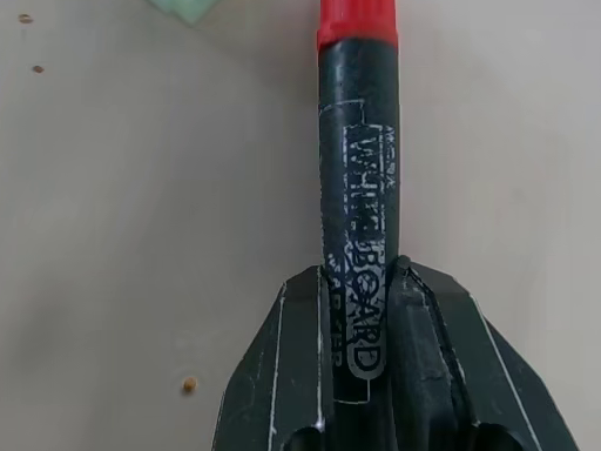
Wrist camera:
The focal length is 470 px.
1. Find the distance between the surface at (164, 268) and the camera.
10.1 cm.
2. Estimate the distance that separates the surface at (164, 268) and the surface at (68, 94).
4.4 cm.
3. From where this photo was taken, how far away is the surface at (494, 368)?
6.2 cm.
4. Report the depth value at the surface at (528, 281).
11.4 cm.
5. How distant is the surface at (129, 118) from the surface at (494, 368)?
8.9 cm.
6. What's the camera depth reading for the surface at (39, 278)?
9.6 cm.
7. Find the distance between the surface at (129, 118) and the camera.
10.5 cm.
